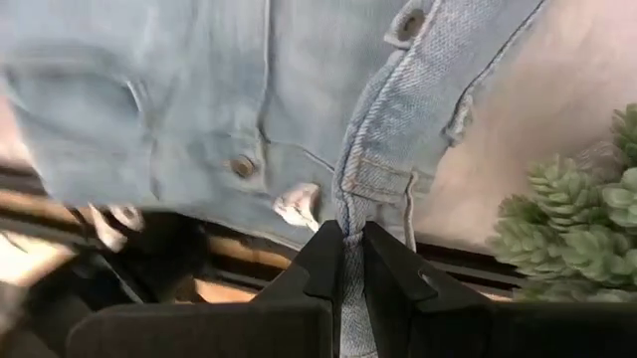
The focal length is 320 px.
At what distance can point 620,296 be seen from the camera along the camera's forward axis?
10.1 cm

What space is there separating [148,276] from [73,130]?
0.347 feet

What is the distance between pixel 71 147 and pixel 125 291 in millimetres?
88

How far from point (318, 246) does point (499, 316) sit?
5.4 cm

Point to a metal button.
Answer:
(241, 166)

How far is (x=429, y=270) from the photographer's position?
70 millimetres

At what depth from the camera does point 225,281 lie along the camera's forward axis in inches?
9.52

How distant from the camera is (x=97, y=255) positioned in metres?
0.19

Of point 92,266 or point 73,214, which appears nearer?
point 92,266

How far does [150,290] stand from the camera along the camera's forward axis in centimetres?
21.7

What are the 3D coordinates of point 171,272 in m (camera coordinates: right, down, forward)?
(-0.109, 0.066, 0.233)

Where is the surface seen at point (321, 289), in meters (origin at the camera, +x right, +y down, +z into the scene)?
(0.000, 0.021, 0.062)

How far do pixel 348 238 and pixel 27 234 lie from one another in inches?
13.55

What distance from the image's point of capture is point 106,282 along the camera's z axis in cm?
17.5

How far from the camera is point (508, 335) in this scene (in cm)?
3.5

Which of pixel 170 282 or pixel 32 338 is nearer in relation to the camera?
pixel 32 338

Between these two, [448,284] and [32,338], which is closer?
[448,284]

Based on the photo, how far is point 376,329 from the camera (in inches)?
3.20
